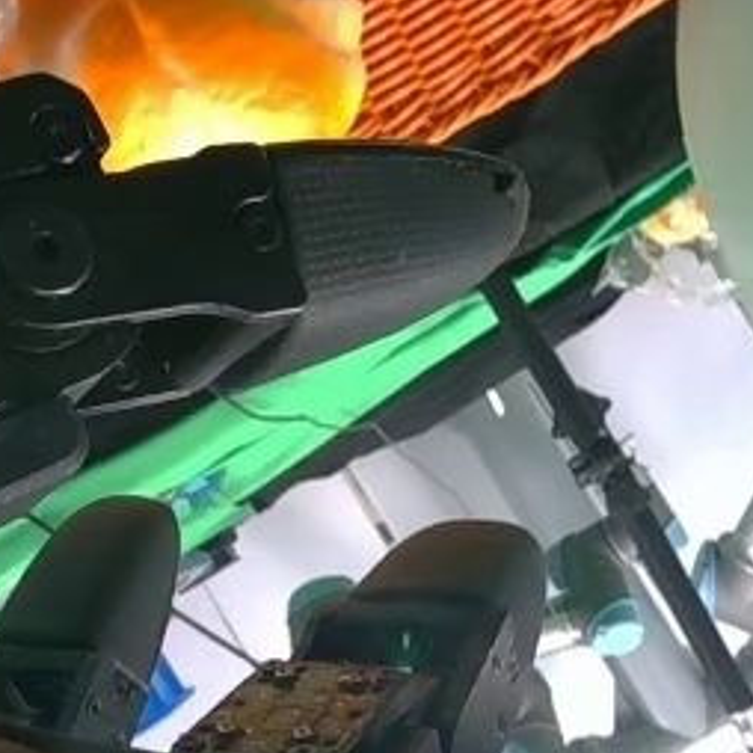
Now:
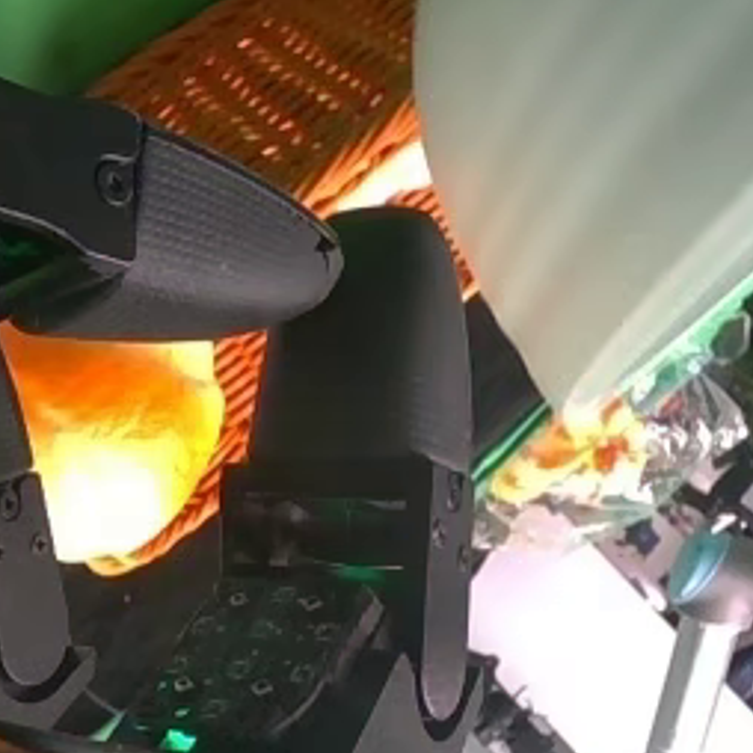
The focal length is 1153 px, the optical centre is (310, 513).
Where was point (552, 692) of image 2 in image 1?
[661, 441]
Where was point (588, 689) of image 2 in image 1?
[698, 447]
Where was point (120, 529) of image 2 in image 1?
hidden
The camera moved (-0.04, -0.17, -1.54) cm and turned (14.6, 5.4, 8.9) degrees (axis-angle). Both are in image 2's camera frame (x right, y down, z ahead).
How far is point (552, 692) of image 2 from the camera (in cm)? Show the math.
Same point in image 1: (661, 441)
Lens distortion: small
Without the rotation = (661, 441) rotated by (-14.6, -5.4, -8.9) degrees = (556, 690)
Disparity in x = 556 - 552 = 4 px, too small to triangulate
Depth ≈ 207.0 cm
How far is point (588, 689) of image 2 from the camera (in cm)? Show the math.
Same point in image 1: (698, 447)
Lens distortion: small
Without the rotation = (698, 447) rotated by (-14.6, -5.4, -8.9) degrees = (592, 690)
Disparity in x = 592 - 588 = 4 px, too small to triangulate
Depth ≈ 207.2 cm
